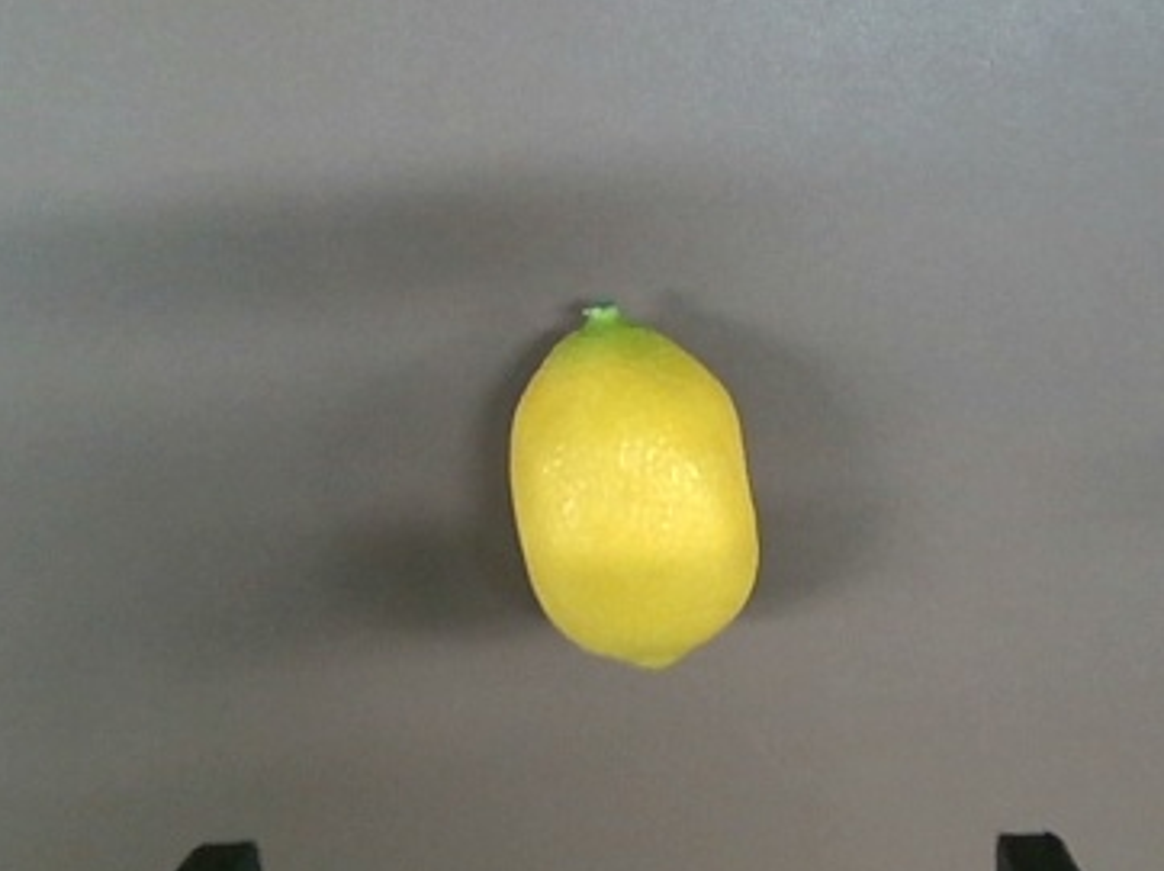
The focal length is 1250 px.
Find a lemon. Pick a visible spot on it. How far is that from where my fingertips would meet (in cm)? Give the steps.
Where the fingertips would meet: pixel (632, 853), depth ≈ 16.4 cm
Lemon: pixel (625, 445), depth ≈ 29.2 cm
Ahead = object depth − fingertip depth = 29.2 − 16.4 = 12.8 cm
Right of the fingertips ≈ -1.0 cm
Down from the fingertips ≈ -4.9 cm
Distance = √(ahead² + right² + down²) = √(12.8² + (-1.0)² + (-4.9)²) = 13.7 cm
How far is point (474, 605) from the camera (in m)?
0.356
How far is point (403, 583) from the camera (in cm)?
35.5
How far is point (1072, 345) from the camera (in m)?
0.338
